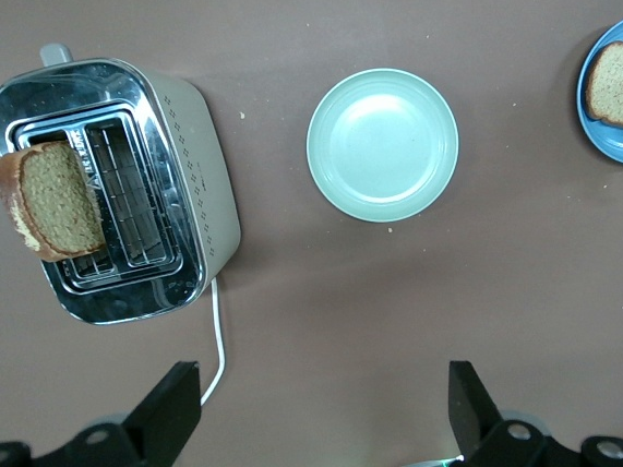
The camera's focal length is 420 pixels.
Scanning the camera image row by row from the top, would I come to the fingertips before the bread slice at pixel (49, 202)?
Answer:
No.
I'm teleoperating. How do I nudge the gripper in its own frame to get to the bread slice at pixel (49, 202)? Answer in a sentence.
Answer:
To land the fingertips on the bread slice at pixel (49, 202), translate the gripper 256 mm to the left, 50 mm up and 208 mm forward.
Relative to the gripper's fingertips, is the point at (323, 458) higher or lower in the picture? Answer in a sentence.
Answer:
In the picture, the point at (323, 458) appears lower than the gripper's fingertips.
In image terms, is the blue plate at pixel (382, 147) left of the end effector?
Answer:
no
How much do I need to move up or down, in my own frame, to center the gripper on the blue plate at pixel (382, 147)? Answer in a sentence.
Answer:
Viewed through the wrist-mounted camera, the blue plate at pixel (382, 147) is displaced vertically from the gripper's boresight by 109 mm up.
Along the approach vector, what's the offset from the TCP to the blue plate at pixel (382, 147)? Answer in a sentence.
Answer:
The remaining forward travel before the fingers are even with the blue plate at pixel (382, 147) is 417 mm.
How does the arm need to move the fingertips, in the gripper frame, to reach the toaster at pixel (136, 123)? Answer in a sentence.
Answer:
Seen from the gripper's frame, the fingertips reach the toaster at pixel (136, 123) by moving 186 mm to the left, 121 mm up and 228 mm forward.
